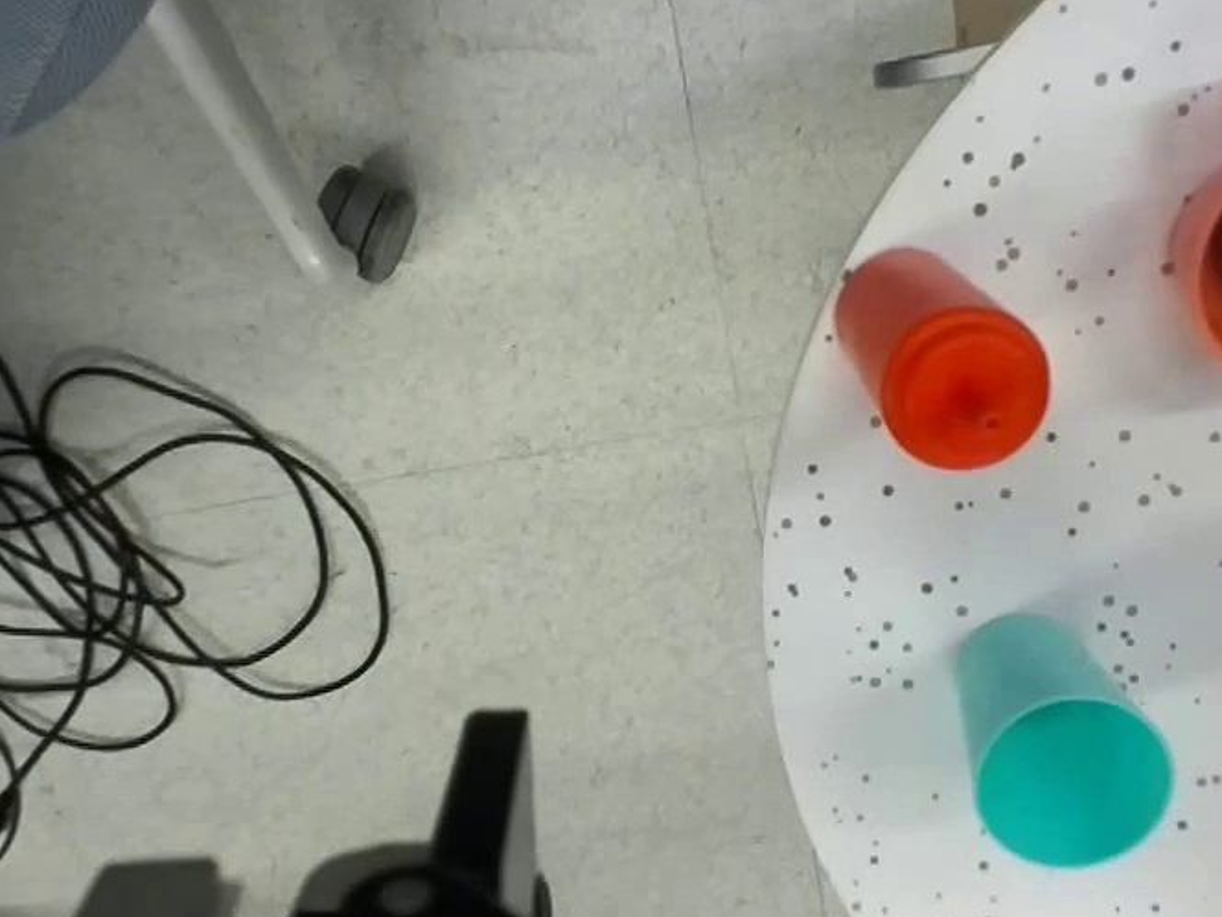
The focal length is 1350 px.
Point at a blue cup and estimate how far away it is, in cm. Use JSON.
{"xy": [1073, 774], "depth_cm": 30.6}
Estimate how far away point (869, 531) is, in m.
0.377
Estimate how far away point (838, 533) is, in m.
0.379
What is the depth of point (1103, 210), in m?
0.342
